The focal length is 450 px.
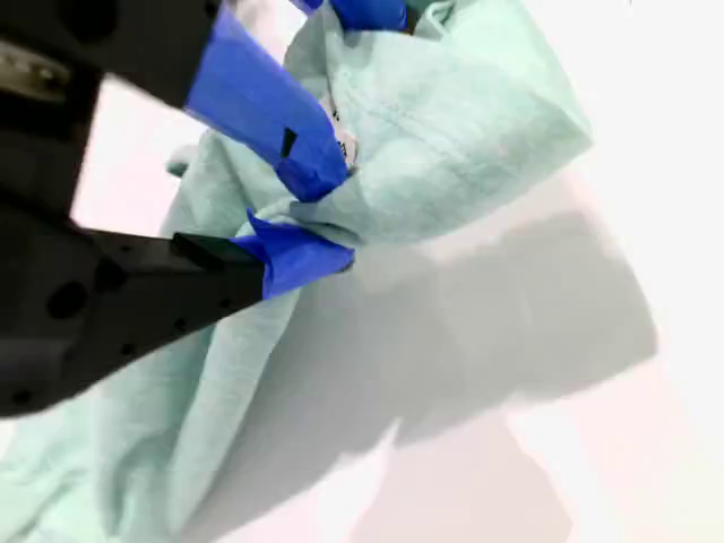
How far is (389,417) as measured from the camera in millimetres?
135

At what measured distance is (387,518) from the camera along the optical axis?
12.6cm

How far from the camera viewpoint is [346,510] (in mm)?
132

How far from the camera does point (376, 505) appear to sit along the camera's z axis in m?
0.128

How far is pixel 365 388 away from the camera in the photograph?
5.61 inches

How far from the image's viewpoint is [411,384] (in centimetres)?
13.6
